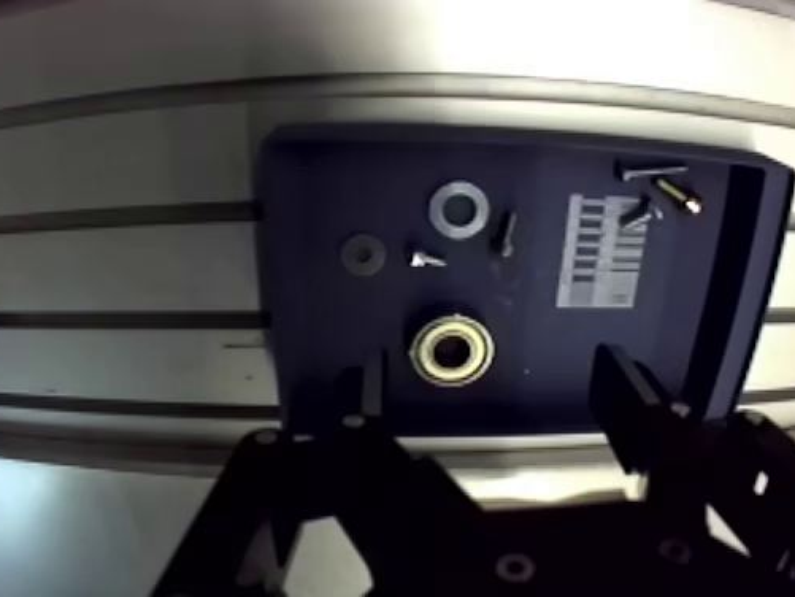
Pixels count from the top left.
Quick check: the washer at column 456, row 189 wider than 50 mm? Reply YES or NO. NO.
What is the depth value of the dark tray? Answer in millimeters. 230
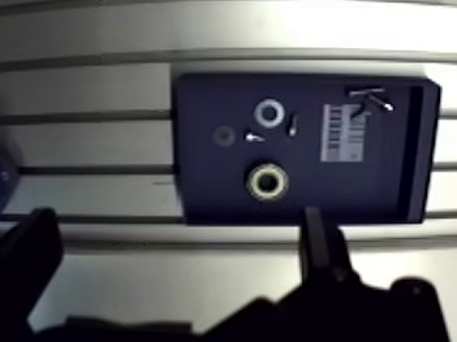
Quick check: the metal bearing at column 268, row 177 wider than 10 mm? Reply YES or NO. YES.
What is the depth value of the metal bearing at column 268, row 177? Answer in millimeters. 428
